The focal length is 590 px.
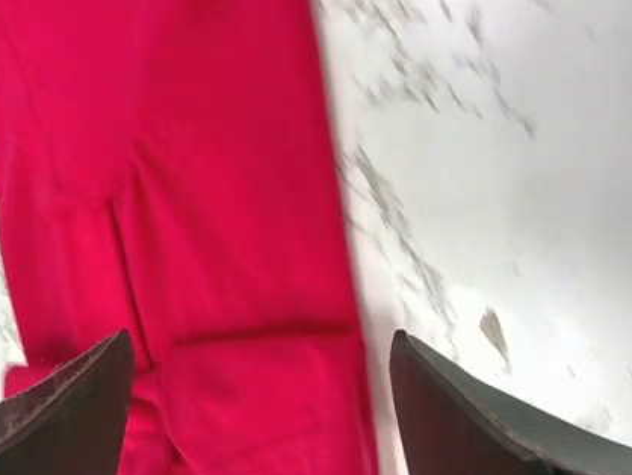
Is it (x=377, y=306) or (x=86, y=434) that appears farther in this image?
(x=377, y=306)

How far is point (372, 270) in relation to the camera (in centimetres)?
20.8

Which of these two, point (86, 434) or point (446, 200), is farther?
point (446, 200)

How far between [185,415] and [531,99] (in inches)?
6.68

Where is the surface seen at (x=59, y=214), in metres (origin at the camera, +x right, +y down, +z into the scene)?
(-0.126, -0.012, 0.282)

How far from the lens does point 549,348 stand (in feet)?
0.593

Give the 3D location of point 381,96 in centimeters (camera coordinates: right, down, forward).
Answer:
(2.1, -4.6, 19.6)

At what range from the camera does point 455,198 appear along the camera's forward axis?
189 millimetres

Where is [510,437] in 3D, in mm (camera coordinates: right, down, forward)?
(27, 28, 84)

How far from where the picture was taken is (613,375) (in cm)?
17.3

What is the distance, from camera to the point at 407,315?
0.669ft

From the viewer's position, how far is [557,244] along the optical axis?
175mm

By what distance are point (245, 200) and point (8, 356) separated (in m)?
0.233

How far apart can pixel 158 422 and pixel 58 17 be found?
7.29 inches

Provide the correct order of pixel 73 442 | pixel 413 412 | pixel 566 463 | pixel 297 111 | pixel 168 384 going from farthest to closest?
pixel 168 384
pixel 297 111
pixel 413 412
pixel 73 442
pixel 566 463

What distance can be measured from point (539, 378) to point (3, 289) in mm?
306

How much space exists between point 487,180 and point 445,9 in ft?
0.171

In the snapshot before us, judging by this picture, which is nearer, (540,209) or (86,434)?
(86,434)

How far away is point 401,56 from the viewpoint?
0.625 ft

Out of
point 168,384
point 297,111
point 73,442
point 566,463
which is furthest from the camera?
point 168,384

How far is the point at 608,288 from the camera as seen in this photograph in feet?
0.557

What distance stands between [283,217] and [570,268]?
9.5cm

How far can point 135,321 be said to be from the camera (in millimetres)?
271
